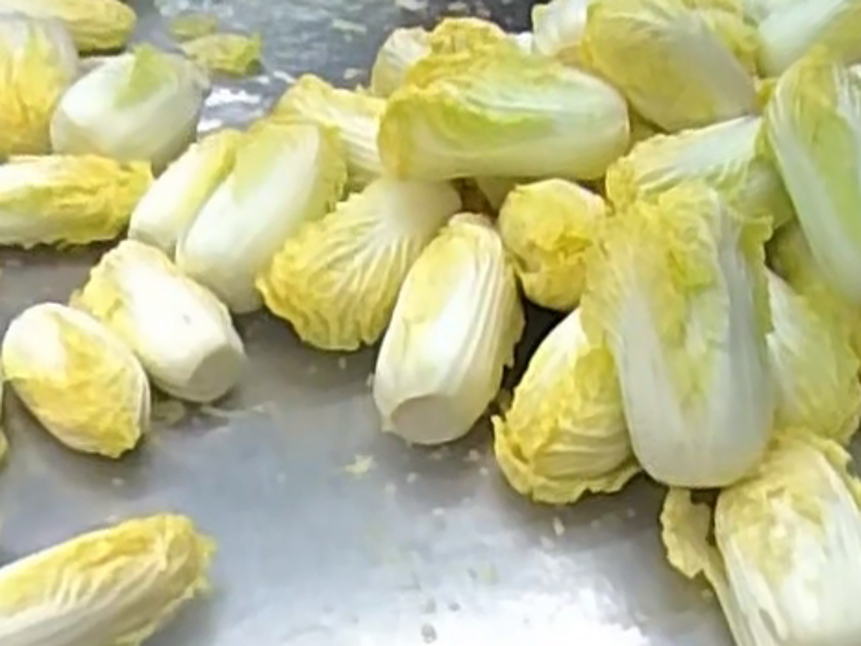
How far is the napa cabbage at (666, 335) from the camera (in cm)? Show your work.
Edges: (683, 184), (692, 489)
Physical size ≈ 15.1 cm
Size in the image = sqrt((692 - 683)^2 + (489 - 184)^2) = 305 px
Focal length ≈ 1240 px
Distance from the camera = focal length * physical size / size in the image = 1240 * 15.1 / 305 = 61.4 cm
